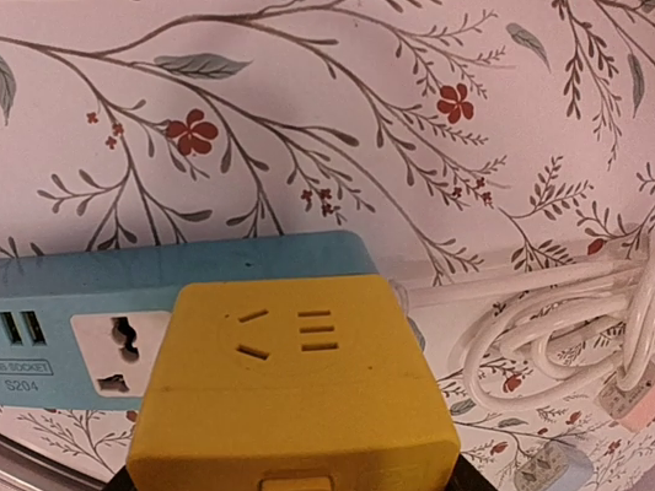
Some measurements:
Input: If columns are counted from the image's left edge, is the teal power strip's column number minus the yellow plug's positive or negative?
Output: Negative.
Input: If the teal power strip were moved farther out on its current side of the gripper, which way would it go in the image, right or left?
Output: Left.
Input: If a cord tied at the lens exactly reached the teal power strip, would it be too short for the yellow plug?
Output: No.
